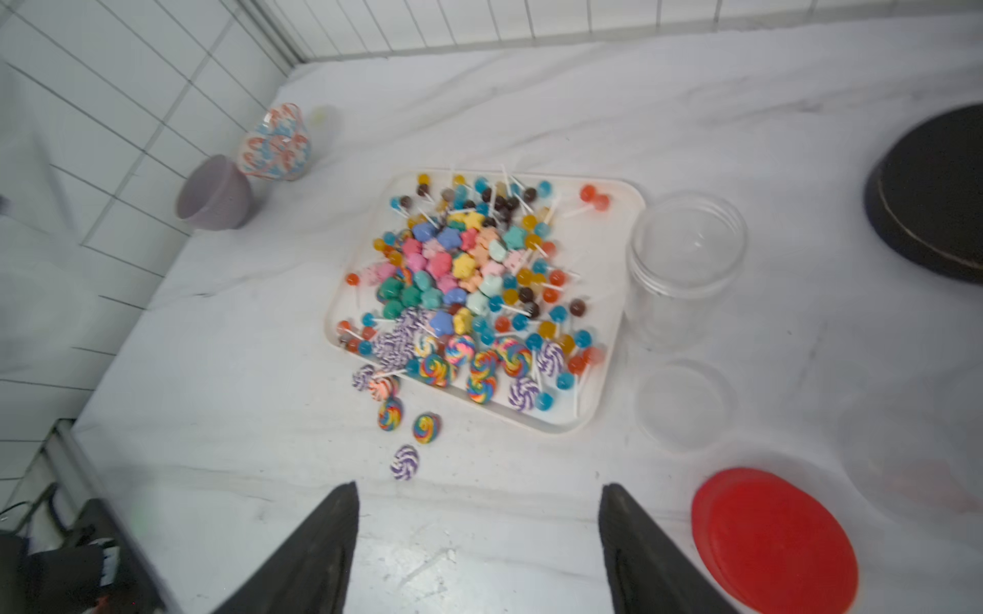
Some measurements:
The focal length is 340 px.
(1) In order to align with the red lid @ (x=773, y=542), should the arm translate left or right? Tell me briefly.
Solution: Right, that's it.
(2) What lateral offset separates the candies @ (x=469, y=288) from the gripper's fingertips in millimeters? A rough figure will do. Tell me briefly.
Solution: Estimate: 11 mm to the left.
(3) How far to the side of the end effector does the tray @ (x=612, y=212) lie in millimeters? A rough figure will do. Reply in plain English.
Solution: 122 mm to the right to line up with the tray @ (x=612, y=212).
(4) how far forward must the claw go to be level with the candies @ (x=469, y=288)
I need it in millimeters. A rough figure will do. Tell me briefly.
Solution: 241 mm in the pointing direction.
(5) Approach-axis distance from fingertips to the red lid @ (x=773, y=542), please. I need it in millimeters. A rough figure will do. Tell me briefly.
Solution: 52 mm more.
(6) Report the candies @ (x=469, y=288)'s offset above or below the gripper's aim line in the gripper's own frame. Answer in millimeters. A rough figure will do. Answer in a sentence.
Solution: The up/down move of the end effector in its own frame that lines it up with the candies @ (x=469, y=288) is 45 mm down.
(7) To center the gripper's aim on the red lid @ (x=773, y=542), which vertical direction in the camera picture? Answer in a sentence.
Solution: Camera frame says down.
